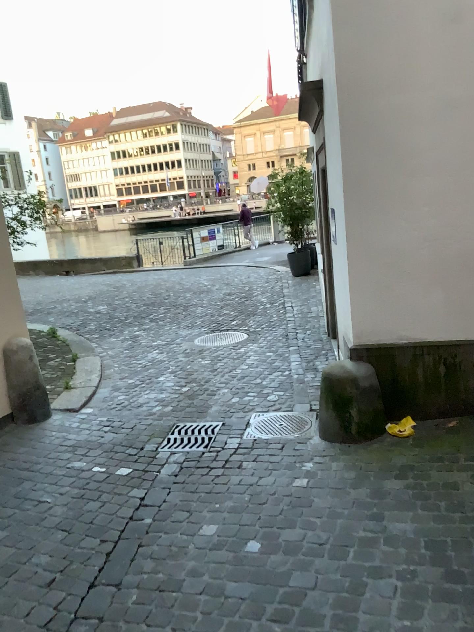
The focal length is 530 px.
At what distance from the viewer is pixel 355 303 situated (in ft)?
11.6

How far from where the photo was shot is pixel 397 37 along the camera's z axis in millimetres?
3127

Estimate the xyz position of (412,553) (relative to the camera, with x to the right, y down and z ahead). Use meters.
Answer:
(0.74, 1.02, 2.20)

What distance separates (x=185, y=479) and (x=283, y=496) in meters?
0.70

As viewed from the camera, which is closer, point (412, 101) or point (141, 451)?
point (412, 101)

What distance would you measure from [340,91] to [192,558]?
9.11ft

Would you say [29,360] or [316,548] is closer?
[316,548]

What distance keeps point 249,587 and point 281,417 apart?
2072mm

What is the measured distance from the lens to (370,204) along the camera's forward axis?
11.1 ft

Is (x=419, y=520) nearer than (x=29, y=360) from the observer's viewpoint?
Yes

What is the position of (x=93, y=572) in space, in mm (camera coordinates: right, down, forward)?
(-646, 1199, 2389)

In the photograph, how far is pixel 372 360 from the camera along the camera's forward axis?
3617 millimetres

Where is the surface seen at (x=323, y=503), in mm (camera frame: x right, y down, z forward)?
(450, 1000, 2701)

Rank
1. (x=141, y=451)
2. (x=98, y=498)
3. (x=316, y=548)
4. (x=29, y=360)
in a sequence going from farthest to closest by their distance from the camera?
(x=29, y=360), (x=141, y=451), (x=98, y=498), (x=316, y=548)

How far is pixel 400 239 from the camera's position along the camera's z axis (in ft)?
11.2

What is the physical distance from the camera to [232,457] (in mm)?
3498

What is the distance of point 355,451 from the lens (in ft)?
10.7

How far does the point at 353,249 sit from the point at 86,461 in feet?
7.49

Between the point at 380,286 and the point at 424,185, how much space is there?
2.28 ft

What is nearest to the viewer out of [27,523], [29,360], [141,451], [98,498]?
[27,523]

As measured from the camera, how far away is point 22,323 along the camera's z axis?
441cm

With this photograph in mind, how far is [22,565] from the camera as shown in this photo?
8.07ft

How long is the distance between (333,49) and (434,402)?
2377mm
